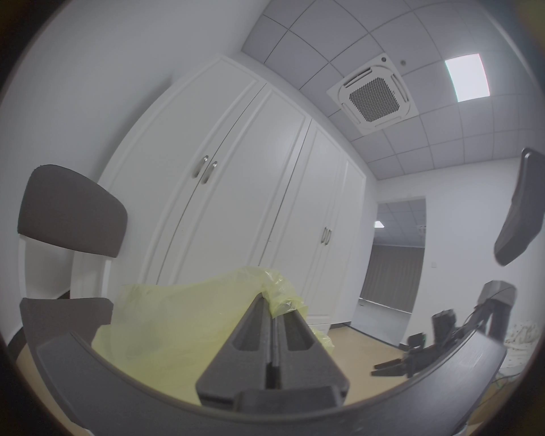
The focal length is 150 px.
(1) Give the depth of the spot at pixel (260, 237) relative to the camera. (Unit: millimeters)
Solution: 693 millimeters.
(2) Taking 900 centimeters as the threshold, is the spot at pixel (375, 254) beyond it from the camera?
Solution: Nope.
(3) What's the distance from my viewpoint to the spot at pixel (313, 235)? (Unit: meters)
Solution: 0.867 meters.
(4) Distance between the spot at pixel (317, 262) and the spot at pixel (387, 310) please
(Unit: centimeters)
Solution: 640.3 centimeters.
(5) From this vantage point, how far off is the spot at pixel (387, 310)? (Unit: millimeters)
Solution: 4233 millimeters.
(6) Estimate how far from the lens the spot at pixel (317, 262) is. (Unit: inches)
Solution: 34.7 inches.
